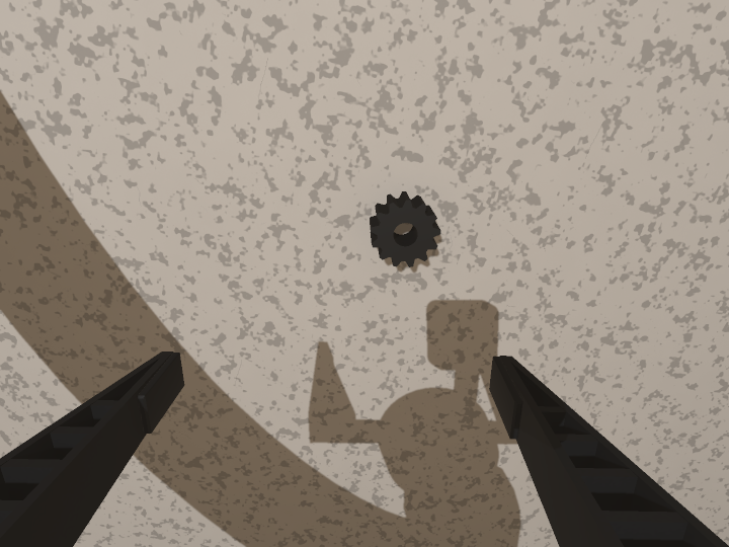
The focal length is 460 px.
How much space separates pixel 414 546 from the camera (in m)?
0.378

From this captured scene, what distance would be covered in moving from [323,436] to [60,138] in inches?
9.94

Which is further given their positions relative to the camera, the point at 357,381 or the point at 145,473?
the point at 145,473

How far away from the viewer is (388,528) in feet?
1.215

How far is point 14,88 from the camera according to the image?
245 mm

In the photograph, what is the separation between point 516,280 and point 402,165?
0.342ft

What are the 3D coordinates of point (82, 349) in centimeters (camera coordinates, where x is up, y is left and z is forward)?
(-5.1, 18.8, 30.5)

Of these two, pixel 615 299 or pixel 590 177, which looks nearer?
pixel 590 177

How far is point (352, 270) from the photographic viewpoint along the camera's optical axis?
0.287 metres

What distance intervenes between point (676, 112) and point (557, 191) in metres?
0.075

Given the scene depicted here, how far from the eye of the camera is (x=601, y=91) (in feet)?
0.822

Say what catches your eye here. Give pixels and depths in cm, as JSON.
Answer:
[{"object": "gear", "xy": [409, 240], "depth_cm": 26.5}]

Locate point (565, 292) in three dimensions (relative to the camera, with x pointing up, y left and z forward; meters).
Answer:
(-0.012, -0.130, 0.295)

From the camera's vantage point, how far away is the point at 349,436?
0.335 m

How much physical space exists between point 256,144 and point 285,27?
0.062 m

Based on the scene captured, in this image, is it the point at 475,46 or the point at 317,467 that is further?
the point at 317,467

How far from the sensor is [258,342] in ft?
1.001

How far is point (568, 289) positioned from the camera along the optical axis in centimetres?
29.4
